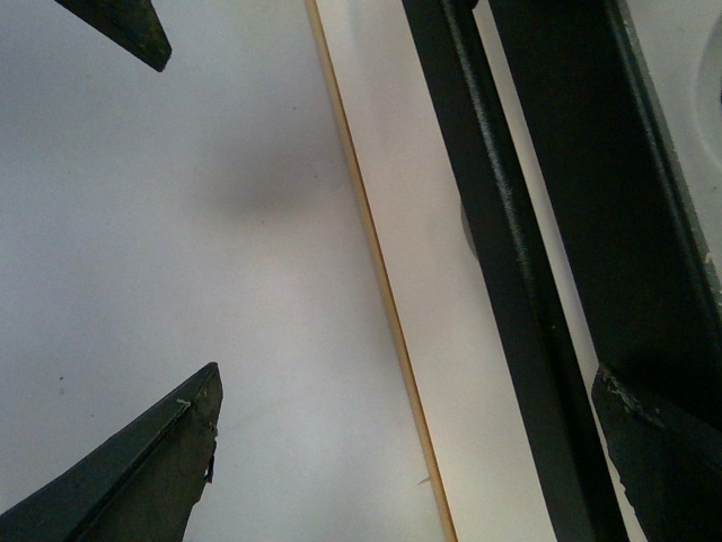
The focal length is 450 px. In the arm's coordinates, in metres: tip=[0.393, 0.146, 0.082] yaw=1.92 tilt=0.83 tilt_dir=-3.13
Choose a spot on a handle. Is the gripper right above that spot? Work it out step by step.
Handle: pixel (496, 283)
Going straight down, the gripper lands at: (285, 381)
Offset right in the picture ≈ 0.011 m
Offset up in the picture ≈ 0.017 m
Picture right, in the arm's axes = (cos(yaw), sin(yaw)) = (cos(1.92), sin(1.92)) = (-0.342, 0.940)
Picture up, in the arm's axes = (-sin(yaw), cos(yaw)) = (-0.940, -0.342)
Move = offset right × picture right + offset up × picture up = 0.011 × (-0.342, 0.940) + 0.017 × (-0.940, -0.342) = (-0.020, 0.005) m
Target = tip + move = (0.393, 0.146) + (-0.020, 0.005) = (0.373, 0.151) m
Length of the move = √((-0.020)² + 0.005²) = 0.021 m
Lined up (within 0.02 m)? 0.021 ≥ 0.02, so no
